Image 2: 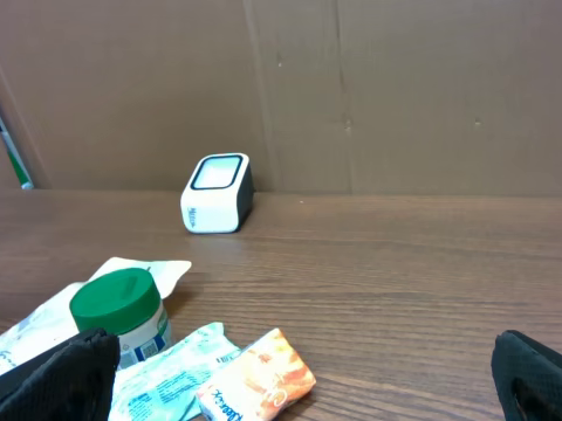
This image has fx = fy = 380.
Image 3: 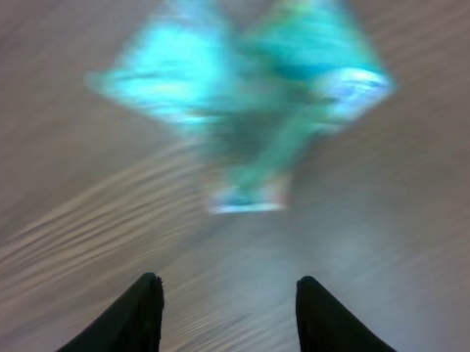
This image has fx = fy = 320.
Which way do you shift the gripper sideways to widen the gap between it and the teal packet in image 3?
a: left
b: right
a: left
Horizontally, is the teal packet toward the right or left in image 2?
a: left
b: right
a: left
